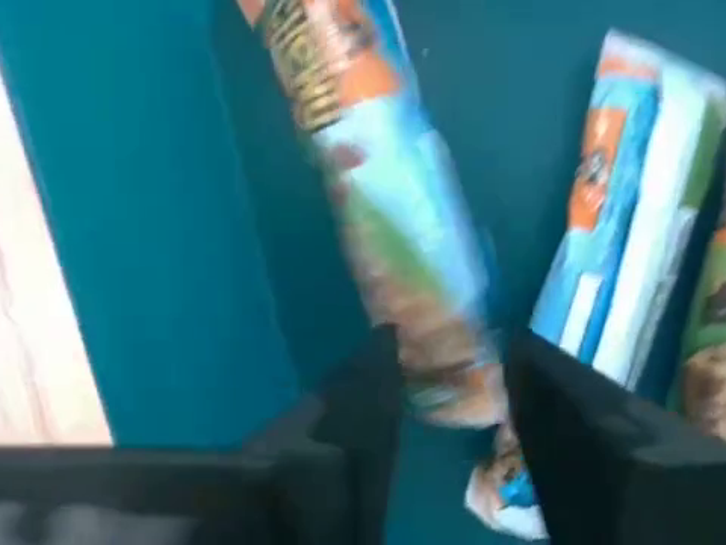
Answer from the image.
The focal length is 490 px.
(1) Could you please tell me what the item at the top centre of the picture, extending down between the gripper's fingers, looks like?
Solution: A long, slim, colourful wrapped packet
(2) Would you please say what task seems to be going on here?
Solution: The gripper seems to be picking up or placing a slim wrapped packet on a teal surface.
(3) I need to point straight at the tan-and-orange bar at (448, 377). How much left/right, how much up/down?
Solution: Left by 0.1 inches and down by 0.3 inches
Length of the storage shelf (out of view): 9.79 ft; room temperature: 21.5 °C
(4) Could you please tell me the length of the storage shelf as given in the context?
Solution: 9.79 ft
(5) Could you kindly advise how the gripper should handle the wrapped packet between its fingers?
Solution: Grip it gently across its narrow width so the wrapper and contents aren't crushed.
